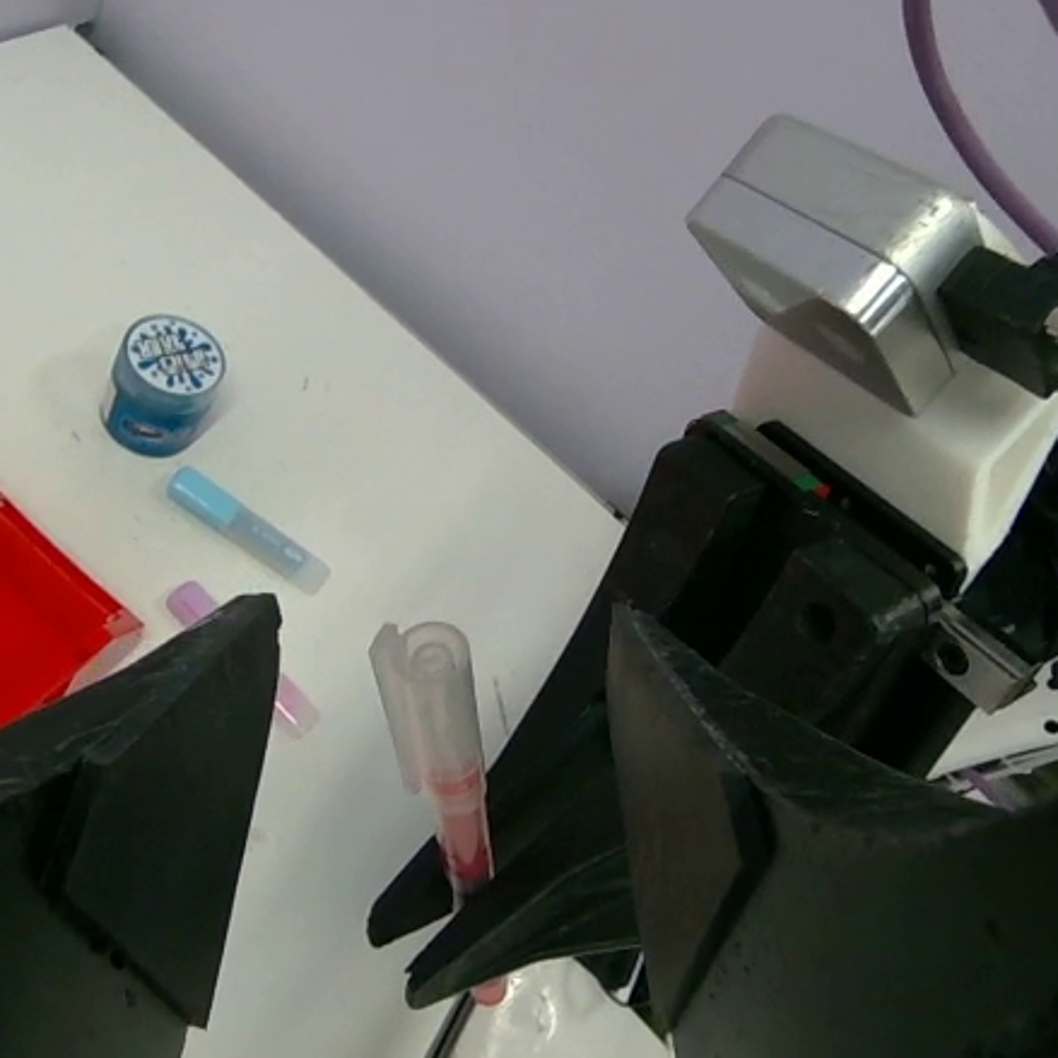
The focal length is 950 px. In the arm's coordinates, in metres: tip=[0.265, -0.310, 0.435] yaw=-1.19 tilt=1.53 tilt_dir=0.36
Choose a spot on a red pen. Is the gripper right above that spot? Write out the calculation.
Red pen: pixel (430, 762)
Where the gripper would land: (40, 1017)
Gap right in the image ≈ 0.007 m
Gap up in the image ≈ -0.017 m (measured parallel to the ground, though from here the point appears above the landing spot)
Image right, in the arm's axes = (cos(yaw), sin(yaw)) = (cos(-1.19), sin(-1.19)) = (0.372, -0.928)
Image up, in the arm's axes = (-sin(yaw), cos(yaw)) = (0.928, 0.372)
Move = gap right × image right + gap up × image up = 0.007 × (0.372, -0.928) + (-0.017) × (0.928, 0.372) = (-0.013, -0.013) m
Target = tip + move = (0.265, -0.310) + (-0.013, -0.013) = (0.252, -0.323) m
Distance to move = √((-0.013)² + (-0.013)²) = 0.018 m
Lined up (within 0.02 m)? 0.018 < 0.02, so yes
